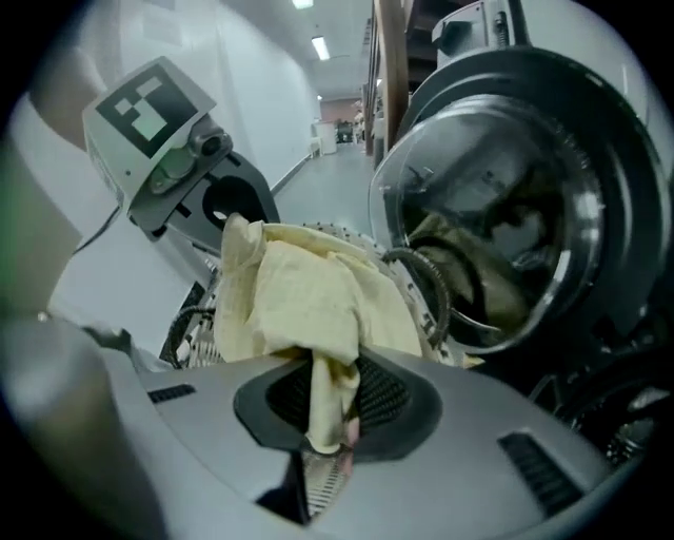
Guess how far point x=264, y=136 is from the lens. A rough figure will do. Write numbers in words.
one hundred forty-nine centimetres

Distance, point x=264, y=136 to point x=431, y=132? A rough figure will do. Write numbers in words.
two hundred twenty-one centimetres

Tell me if point x=264, y=218 is beyond 7.9 centimetres from the camera.
yes

